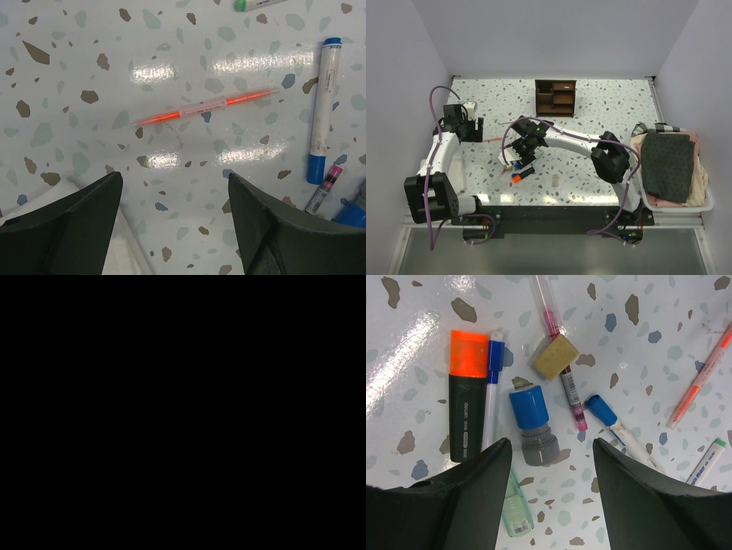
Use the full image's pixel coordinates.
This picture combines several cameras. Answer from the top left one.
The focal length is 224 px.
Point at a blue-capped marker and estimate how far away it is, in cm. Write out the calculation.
Location: (320, 109)
Opposite edges: (314, 184), (332, 38)
Span in the image = sqrt((332 - 314)^2 + (184 - 38)^2) = 147 px
Physical span: about 14.2 cm
Depth = focal length * physical span / span in the image = 224 * 14.2 / 147 = 21.6 cm
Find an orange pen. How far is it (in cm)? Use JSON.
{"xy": [209, 106], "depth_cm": 22.2}
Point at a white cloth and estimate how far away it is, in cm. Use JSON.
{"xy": [128, 252], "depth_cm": 24.3}
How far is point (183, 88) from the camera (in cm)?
22.9
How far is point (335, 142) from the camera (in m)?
0.234
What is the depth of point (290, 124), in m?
0.233
